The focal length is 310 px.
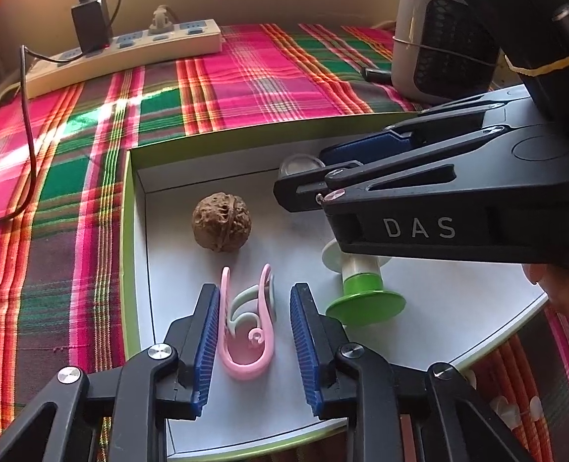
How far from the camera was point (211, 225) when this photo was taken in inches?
5.19

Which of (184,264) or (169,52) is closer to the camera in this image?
(184,264)

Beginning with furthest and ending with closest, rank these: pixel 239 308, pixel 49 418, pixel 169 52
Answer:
pixel 169 52
pixel 239 308
pixel 49 418

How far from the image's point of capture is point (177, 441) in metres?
0.09

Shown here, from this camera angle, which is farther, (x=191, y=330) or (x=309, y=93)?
(x=309, y=93)

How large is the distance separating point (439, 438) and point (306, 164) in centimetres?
14.3

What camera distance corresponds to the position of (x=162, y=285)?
13.4cm

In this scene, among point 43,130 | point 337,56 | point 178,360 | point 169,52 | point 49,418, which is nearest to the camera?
point 49,418

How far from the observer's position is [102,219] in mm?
155

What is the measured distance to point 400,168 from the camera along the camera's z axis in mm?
89

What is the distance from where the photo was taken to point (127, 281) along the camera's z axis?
103 millimetres

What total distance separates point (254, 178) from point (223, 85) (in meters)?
0.13

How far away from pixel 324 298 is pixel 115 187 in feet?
0.46

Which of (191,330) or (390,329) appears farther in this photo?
(390,329)

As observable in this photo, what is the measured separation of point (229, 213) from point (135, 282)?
0.05 meters

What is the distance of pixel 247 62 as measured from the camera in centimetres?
29.0

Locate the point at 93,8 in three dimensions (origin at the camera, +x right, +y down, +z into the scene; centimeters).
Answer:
(-20.4, -24.5, 22.0)

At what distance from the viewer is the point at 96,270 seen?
0.14 metres

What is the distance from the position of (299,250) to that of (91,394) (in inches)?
4.52

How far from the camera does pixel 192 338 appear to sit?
0.09 metres

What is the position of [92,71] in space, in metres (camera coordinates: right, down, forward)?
(-0.213, -0.180, 0.261)

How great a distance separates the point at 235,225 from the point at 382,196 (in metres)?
0.08

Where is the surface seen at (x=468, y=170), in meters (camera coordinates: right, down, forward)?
(0.043, -0.013, 0.061)
